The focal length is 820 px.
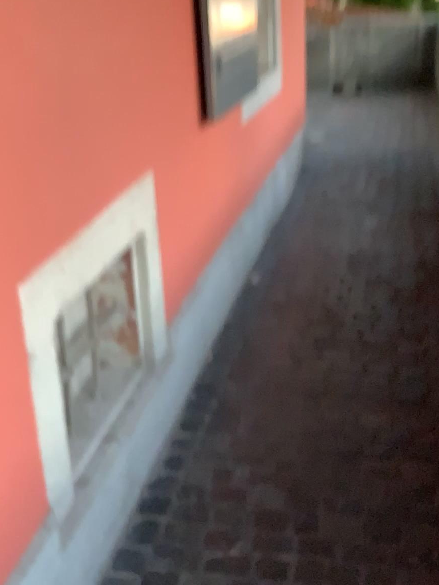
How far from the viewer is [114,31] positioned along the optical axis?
199 cm

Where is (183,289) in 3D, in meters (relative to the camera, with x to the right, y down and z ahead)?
(-0.13, -0.01, 2.82)

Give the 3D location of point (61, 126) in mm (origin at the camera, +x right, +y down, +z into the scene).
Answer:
(-328, -345, 1688)

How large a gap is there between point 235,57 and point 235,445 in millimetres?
1535

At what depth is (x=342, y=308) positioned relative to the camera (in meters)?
3.20

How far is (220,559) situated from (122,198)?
0.90 m

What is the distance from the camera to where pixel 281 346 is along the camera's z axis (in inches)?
115

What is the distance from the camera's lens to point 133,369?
237cm

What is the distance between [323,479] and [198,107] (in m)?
1.33

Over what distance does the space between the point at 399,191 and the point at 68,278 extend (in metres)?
3.19

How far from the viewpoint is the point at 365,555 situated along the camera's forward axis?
1908mm

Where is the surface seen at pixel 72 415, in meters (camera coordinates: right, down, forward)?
(-0.35, 0.29, 1.95)

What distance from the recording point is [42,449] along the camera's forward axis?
1638mm

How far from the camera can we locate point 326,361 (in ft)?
9.17

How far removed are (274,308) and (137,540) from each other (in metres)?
1.42

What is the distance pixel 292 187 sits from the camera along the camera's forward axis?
4.82 meters

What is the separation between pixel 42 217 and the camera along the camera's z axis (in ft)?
5.31
